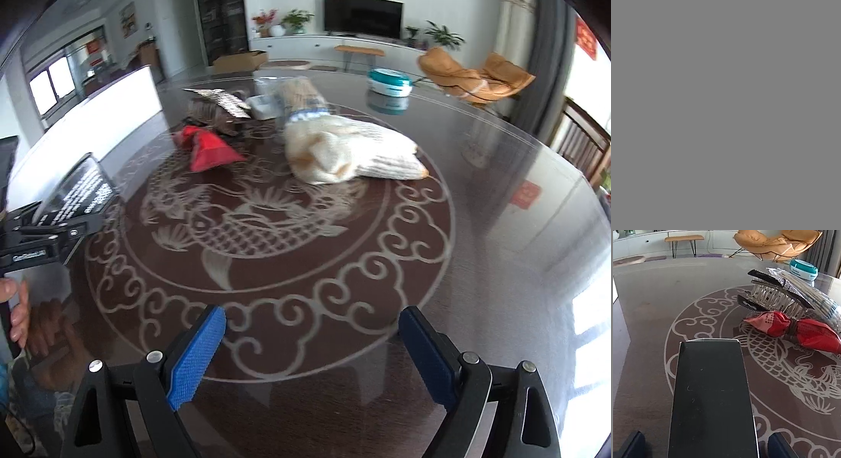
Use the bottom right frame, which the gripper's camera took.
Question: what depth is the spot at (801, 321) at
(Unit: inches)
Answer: 7.5 inches

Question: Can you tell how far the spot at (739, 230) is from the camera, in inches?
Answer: 77.1 inches

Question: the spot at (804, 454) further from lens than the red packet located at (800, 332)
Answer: no

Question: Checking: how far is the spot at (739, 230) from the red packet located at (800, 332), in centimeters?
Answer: 224.1 centimeters

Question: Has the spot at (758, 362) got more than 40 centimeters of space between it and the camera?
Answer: no

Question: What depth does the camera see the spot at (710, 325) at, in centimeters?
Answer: 21.4 centimeters

